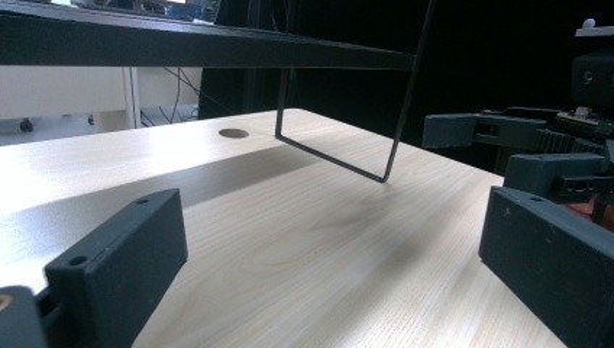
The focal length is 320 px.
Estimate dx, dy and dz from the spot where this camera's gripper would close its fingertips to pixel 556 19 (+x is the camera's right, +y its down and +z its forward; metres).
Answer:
(0.670, -0.430, 0.737)

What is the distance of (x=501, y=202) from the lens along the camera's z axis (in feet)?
0.304

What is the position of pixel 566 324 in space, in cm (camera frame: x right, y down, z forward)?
(6.0, 3.4, 7.2)

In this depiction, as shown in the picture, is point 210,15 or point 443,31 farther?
point 210,15

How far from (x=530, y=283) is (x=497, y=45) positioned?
1.094m

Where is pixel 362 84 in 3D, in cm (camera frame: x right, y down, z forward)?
(21.3, -34.4, 120.6)

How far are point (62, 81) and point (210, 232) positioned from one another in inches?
59.17

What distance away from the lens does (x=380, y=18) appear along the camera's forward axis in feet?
3.898

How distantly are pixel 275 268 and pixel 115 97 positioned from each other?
162.3 cm

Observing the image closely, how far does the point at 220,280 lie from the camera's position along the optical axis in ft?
0.762

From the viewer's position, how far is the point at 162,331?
0.619ft

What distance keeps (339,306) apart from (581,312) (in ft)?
0.564

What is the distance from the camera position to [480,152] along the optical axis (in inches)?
40.81

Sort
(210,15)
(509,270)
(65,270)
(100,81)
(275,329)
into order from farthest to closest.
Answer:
(210,15)
(100,81)
(275,329)
(509,270)
(65,270)

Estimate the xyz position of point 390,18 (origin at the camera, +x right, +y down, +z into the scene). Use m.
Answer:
(0.309, -0.582, 1.164)

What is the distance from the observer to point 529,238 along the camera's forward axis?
82 millimetres

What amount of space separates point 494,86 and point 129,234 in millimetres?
1132

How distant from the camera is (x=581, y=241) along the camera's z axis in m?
0.070

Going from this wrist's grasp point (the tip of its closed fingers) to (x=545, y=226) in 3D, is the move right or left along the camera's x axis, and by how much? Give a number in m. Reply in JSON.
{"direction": "right", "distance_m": 0.050}

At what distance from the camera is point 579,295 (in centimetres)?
7.0

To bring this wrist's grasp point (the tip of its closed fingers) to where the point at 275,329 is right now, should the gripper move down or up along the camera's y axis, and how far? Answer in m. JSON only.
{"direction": "down", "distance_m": 0.093}

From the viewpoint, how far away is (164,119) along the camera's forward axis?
1.875 metres

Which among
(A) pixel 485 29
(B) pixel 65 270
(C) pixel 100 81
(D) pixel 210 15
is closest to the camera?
(B) pixel 65 270

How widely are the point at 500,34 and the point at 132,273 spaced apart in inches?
45.64

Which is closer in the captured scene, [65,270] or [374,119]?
[65,270]

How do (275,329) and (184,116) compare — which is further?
(184,116)

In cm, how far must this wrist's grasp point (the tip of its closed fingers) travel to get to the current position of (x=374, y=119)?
114.1
